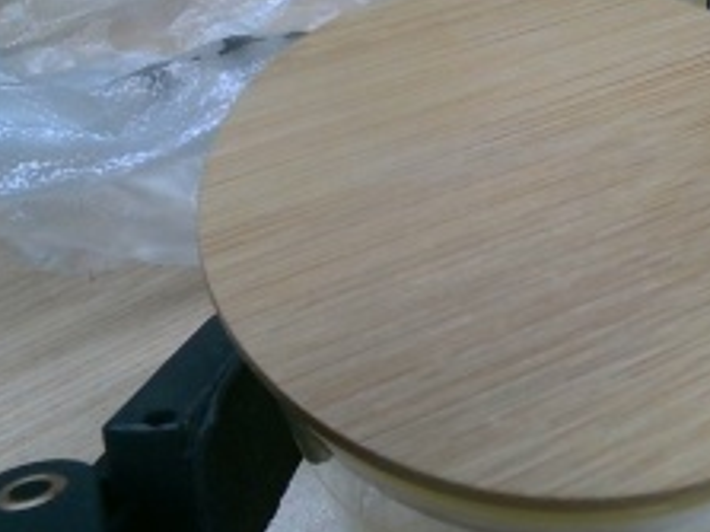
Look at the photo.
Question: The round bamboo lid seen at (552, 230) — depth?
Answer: about 0.057 meters

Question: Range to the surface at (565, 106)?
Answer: about 0.065 meters

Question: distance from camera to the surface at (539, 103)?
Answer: about 0.066 meters

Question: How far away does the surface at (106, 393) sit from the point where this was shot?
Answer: about 0.202 meters

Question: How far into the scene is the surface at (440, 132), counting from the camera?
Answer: about 0.065 meters

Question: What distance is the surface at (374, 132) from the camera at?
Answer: about 0.066 meters

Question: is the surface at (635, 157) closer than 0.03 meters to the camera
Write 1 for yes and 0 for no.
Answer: 0

